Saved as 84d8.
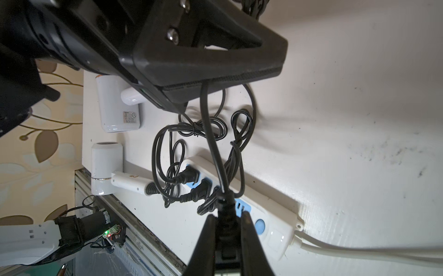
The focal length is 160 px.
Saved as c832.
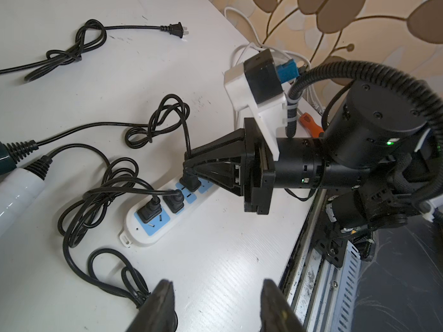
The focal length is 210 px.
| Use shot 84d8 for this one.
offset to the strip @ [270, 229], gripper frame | Right by 5.5 centimetres / down by 9.2 centimetres / forward by 5.8 centimetres. |
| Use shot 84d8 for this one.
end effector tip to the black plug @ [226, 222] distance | 0.8 centimetres. |
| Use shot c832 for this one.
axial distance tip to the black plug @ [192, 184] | 19.1 centimetres. |
